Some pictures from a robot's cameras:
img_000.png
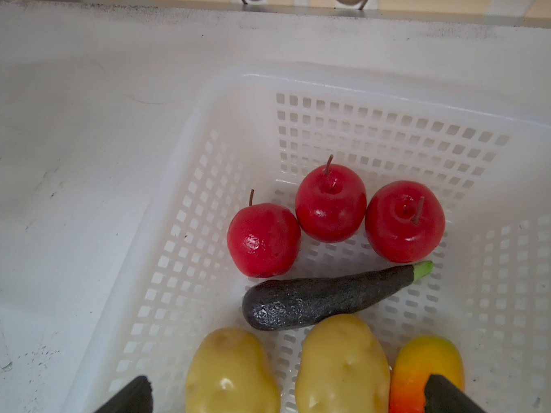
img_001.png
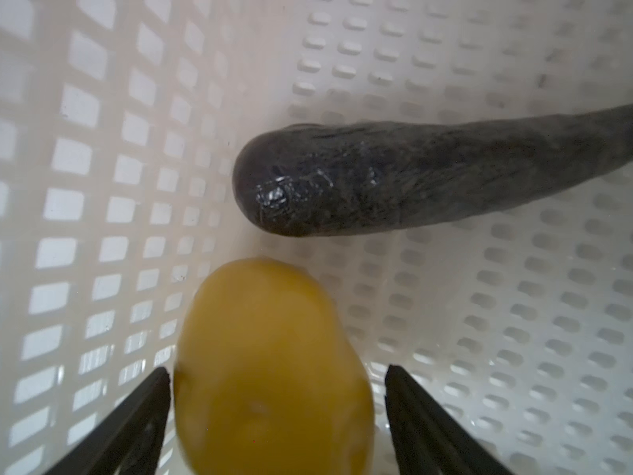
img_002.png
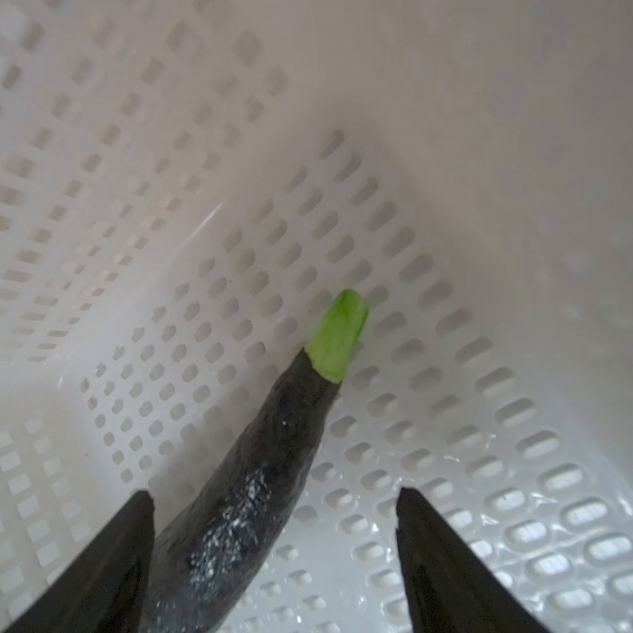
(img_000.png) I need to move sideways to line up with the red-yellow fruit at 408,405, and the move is 81 mm to the right.
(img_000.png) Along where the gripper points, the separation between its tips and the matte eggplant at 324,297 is 111 mm.
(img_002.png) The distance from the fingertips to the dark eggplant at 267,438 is 22 mm.
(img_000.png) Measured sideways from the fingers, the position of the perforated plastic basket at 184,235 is 72 mm to the left.
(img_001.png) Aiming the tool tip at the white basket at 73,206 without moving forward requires 47 mm to the left and 64 mm up.
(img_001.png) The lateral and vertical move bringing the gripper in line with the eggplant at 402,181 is 40 mm to the right and 63 mm up.
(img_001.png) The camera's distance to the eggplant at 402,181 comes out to 83 mm.
